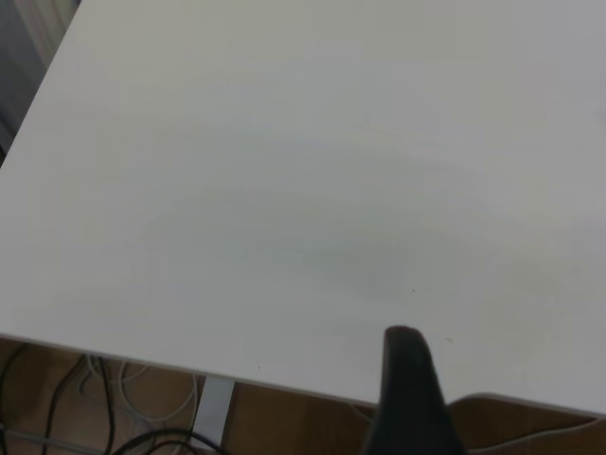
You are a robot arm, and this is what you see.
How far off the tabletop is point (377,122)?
approx. 0 mm
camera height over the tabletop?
approx. 452 mm
